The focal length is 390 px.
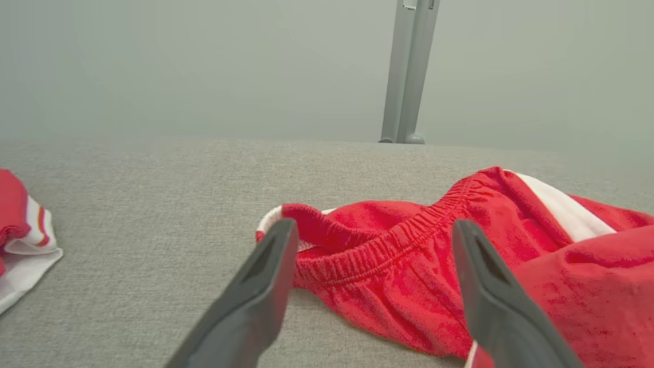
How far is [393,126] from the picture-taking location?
73.8 cm

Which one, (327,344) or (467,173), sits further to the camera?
(467,173)

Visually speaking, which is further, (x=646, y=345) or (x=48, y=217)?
(x=48, y=217)

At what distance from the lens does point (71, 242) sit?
10.16 inches

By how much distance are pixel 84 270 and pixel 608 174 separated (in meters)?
0.467

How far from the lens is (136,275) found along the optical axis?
235mm

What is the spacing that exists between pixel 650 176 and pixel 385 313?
0.381m

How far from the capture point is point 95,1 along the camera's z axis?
0.610m

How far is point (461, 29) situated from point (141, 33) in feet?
1.689

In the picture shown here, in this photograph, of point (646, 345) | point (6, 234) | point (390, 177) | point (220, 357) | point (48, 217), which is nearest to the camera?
point (220, 357)

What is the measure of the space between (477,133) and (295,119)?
35.6cm

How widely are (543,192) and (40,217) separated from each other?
31.5 cm

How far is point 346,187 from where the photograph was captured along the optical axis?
0.327m

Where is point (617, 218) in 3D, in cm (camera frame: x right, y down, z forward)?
(18.0, 2.1, 22.3)

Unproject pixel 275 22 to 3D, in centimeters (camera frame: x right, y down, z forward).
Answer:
(-7.9, -25.2, 63.5)

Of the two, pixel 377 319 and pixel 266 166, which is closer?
pixel 377 319

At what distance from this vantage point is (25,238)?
230 millimetres

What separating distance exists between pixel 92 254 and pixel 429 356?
0.690ft

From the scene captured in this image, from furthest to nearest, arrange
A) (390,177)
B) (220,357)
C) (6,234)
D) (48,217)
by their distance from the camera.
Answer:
1. (390,177)
2. (48,217)
3. (6,234)
4. (220,357)

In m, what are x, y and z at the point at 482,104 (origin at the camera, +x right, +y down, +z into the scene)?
(0.296, -0.151, 0.730)

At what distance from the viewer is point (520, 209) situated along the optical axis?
0.238 meters

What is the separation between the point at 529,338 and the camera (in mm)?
66

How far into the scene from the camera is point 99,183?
321 millimetres
